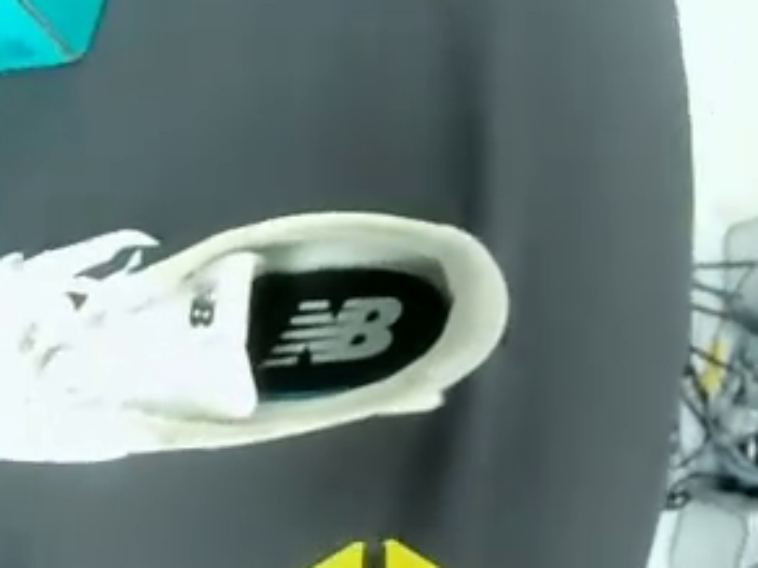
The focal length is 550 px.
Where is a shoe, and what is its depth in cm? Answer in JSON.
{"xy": [194, 342], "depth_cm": 17.2}
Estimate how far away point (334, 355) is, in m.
0.231
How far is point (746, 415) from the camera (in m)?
0.926
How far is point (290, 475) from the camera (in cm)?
27.6
